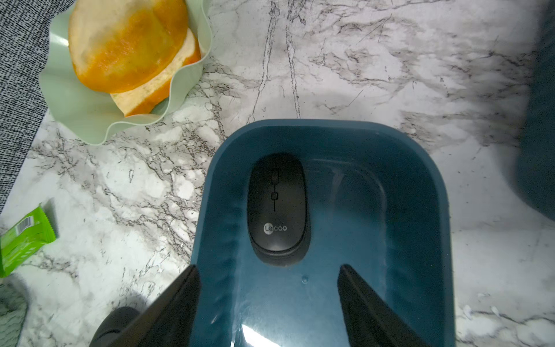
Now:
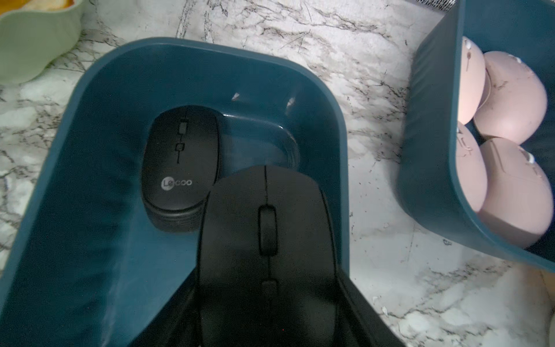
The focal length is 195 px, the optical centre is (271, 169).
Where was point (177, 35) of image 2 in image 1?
[265, 54]
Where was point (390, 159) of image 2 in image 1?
[504, 143]
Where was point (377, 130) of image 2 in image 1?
[484, 111]
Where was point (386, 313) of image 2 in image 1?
[497, 314]
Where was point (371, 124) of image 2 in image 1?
[475, 105]
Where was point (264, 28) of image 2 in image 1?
[340, 26]
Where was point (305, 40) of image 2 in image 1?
[386, 26]
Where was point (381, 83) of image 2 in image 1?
[489, 54]
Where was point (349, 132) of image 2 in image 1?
[443, 117]
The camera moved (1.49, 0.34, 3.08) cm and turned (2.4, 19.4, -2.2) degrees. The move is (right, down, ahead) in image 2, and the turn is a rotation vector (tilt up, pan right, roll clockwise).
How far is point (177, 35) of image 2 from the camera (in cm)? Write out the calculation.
Same point in image 1: (265, 54)
Lens distortion: small, but non-square pixels can throw off triangulation
Depth by eye ~ 20.7 cm
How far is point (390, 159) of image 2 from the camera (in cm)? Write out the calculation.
Same point in image 1: (504, 143)
Lens distortion: small
Without the rotation = (504, 143) rotated by (-2.4, -19.4, 2.2) degrees = (387, 162)
Shift in x = 387 - 390 = -3 px, too small to triangulate
Depth by eye ~ 20.3 cm
